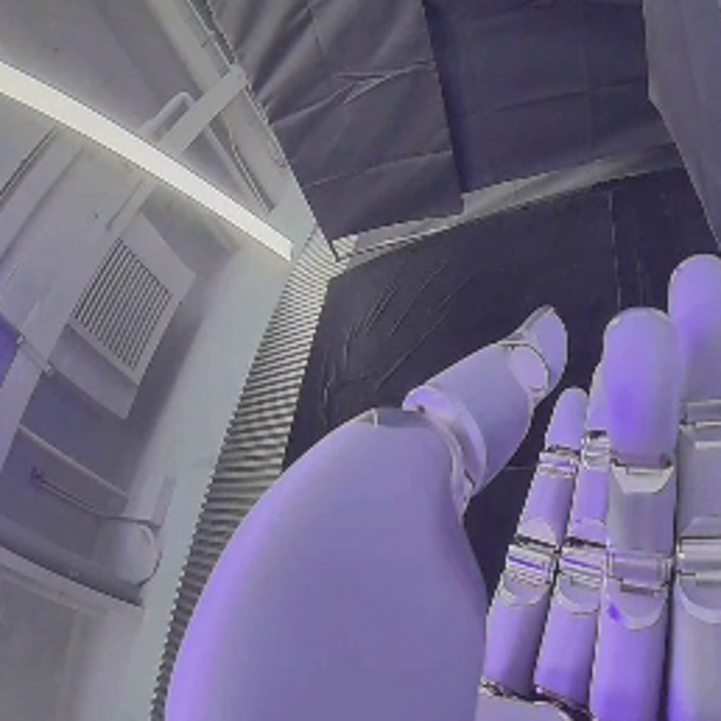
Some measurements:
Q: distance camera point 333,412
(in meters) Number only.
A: 1.315
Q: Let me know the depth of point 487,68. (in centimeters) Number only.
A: 103.8
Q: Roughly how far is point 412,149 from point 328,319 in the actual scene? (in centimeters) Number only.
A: 64.1
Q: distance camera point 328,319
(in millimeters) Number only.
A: 1629
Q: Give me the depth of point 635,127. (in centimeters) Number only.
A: 96.8
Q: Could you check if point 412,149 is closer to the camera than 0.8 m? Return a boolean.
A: false
